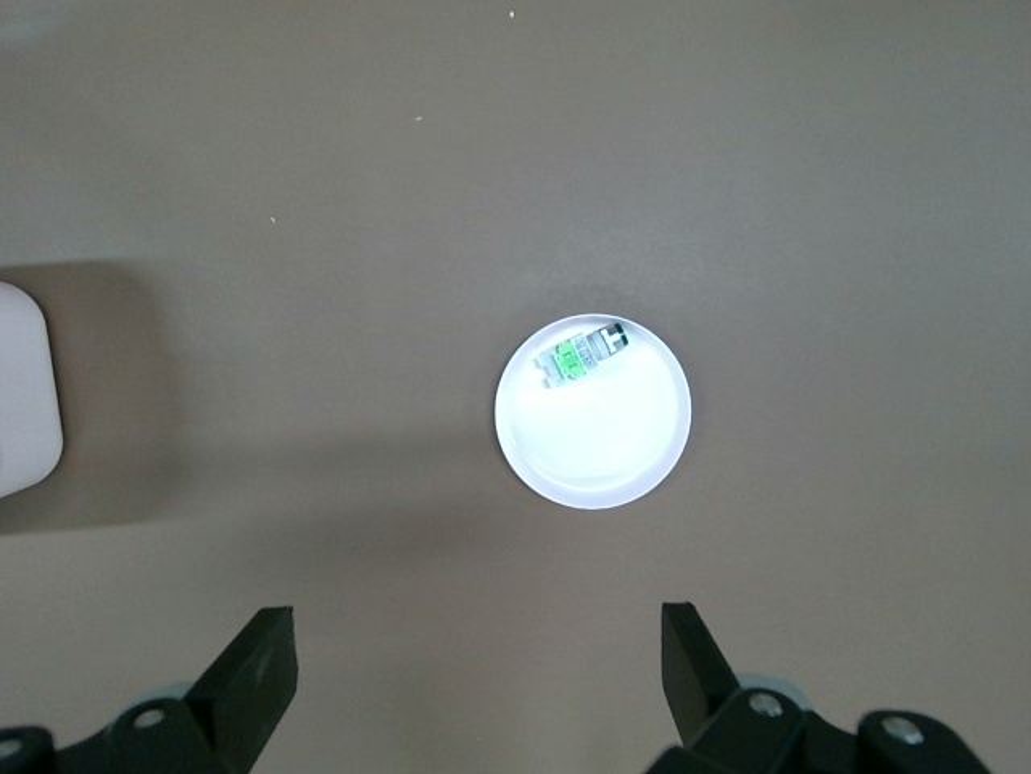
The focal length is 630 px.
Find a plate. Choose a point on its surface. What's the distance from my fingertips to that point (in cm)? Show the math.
Where the fingertips would meet: pixel (478, 616), depth ~ 16.4 cm
Plate: pixel (592, 442), depth ~ 60.2 cm
Ahead = object depth - fingertip depth = 60.2 - 16.4 = 43.8 cm
Right of the fingertips ~ 8.1 cm
Down from the fingertips ~ -0.9 cm
Straight-line distance = sqrt(ahead**2 + right**2 + down**2) = sqrt(43.8**2 + 8.1**2 + (-0.9)**2) = 44.6 cm
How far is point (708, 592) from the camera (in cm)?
61.5
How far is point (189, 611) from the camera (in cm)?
61.7
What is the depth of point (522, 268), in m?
0.591
